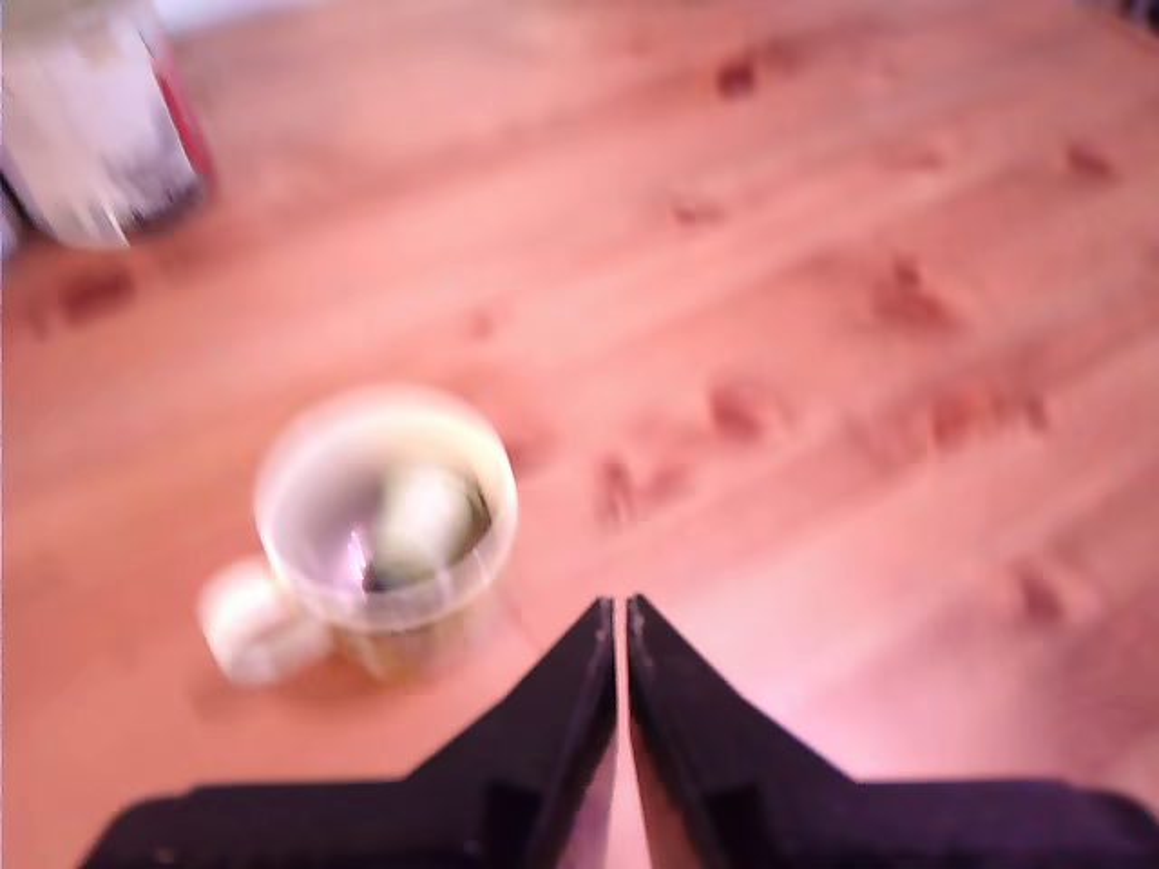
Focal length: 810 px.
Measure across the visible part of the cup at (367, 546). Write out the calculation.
Physical size ≈ 13.5 cm
Opposite edges: (312, 662), (441, 393)
Size in pixels = √((441 − 312)² + (662 − 393)²) = 298 px
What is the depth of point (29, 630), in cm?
31.5
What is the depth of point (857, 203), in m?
0.485
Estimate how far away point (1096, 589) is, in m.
0.350
